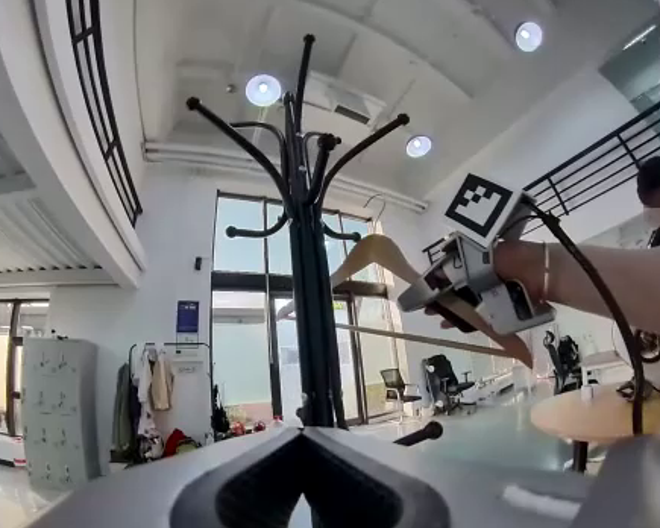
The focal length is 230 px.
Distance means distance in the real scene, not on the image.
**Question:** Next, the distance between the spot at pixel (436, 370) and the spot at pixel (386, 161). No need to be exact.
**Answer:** approximately 462 cm

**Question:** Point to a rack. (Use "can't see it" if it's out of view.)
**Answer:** (314, 320)

